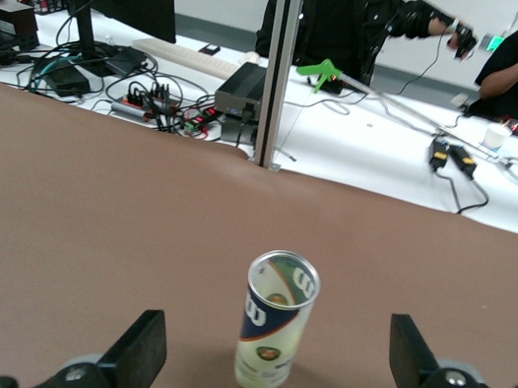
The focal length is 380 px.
whats the distance gripper tips -> the can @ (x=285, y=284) -> 28.5 cm
